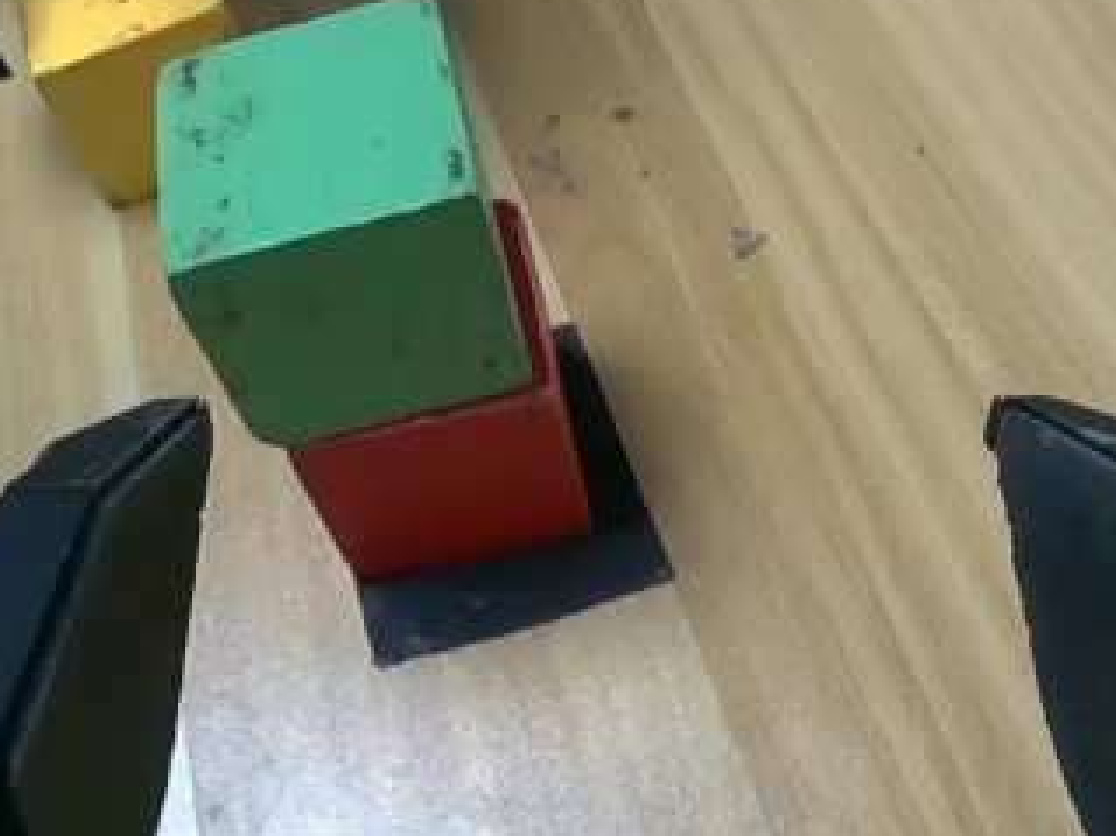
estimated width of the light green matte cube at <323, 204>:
4.0 cm
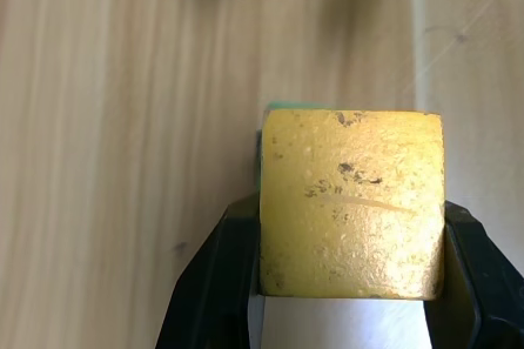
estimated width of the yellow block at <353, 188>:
3.9 cm
